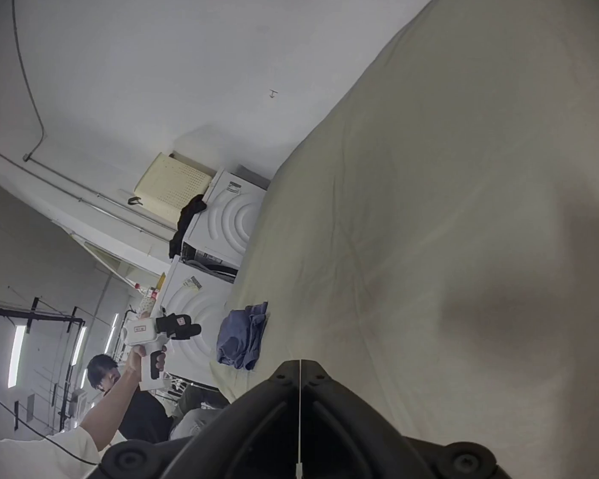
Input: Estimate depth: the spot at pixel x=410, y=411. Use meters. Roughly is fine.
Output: The depth is 0.14 meters.
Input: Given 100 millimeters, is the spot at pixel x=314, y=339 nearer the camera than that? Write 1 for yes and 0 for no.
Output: 0
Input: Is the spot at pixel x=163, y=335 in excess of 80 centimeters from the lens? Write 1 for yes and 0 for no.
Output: 0
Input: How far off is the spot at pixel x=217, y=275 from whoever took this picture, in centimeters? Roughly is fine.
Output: I'd estimate 124 centimeters.
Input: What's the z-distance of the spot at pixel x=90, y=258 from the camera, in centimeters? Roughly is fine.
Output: 515 centimeters, roughly.
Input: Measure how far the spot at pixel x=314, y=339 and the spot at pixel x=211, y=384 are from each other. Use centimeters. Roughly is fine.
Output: Best guess: 100 centimeters.
